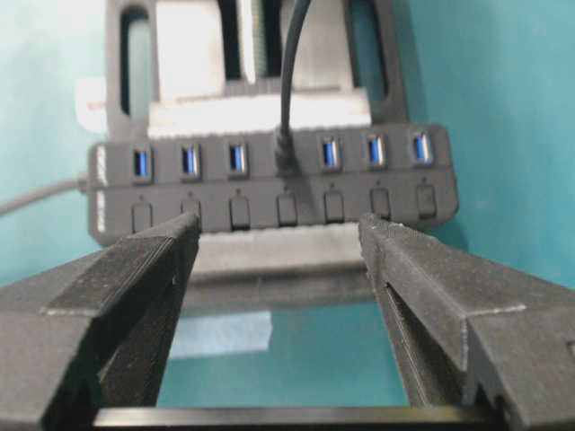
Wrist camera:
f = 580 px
<question>Estimate depth: the fixed hub at <270, 225>.</question>
<answer>It's roughly 10.0 inches from the lens.</answer>
<question>Give an estimate of the distance between the fixed hub at <270, 225> and the USB at <286, 155>.</question>
<answer>Roughly 1.2 inches.</answer>
<question>Point <57, 172> is how far from the camera?</question>
<answer>Estimated at 12.4 inches.</answer>
<question>I need the actual distance from point <204, 51> to point <105, 78>, not the on-screen one.</question>
<answer>The distance is about 2.4 inches.</answer>
<question>In this picture, how far from the camera is point <571, 152>?</question>
<answer>Roughly 12.9 inches from the viewpoint.</answer>
<question>closer one? point <127, 222> / point <473, 99></question>
<answer>Point <127, 222> is closer to the camera.</answer>
<question>need distance point <473, 99> to point <257, 323></question>
<answer>Roughly 7.0 inches in a straight line.</answer>
